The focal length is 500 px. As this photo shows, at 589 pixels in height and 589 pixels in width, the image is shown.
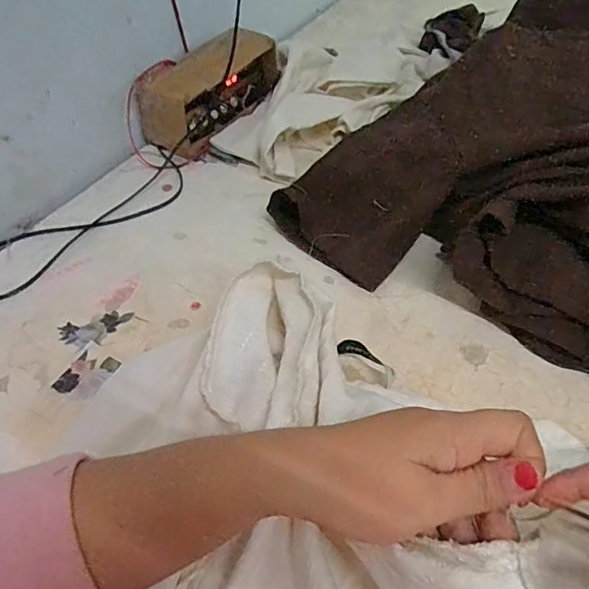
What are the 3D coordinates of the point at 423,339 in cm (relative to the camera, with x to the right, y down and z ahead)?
(11.0, 3.8, 42.6)

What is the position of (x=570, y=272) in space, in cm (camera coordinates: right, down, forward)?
(22.0, -1.8, 40.0)

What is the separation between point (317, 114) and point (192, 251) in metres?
0.21

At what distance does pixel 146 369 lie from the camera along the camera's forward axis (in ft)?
1.28

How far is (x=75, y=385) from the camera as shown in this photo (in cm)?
40.2

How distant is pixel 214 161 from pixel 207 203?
6.7cm

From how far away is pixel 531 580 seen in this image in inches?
8.44

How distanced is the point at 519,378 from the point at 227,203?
12.99 inches

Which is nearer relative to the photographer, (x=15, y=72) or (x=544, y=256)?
(x=544, y=256)

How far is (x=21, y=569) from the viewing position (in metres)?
0.23

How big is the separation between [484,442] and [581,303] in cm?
23.6

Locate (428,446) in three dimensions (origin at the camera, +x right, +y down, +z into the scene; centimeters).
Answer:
(5.7, 6.5, 21.4)

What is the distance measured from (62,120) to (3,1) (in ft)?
0.37

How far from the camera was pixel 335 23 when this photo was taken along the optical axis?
2.636ft

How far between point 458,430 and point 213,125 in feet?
1.60

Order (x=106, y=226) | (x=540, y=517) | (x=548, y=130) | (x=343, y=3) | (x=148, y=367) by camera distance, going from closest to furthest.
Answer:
(x=540, y=517)
(x=148, y=367)
(x=548, y=130)
(x=106, y=226)
(x=343, y=3)

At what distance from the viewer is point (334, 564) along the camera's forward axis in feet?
1.02

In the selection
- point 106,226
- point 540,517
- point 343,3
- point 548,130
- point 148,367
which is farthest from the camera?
point 343,3

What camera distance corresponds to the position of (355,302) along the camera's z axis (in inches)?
17.52

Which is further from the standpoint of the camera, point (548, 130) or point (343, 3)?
point (343, 3)

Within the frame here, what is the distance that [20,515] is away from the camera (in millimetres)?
241

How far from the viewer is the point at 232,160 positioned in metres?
0.58

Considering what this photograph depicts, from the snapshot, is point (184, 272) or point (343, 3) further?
point (343, 3)
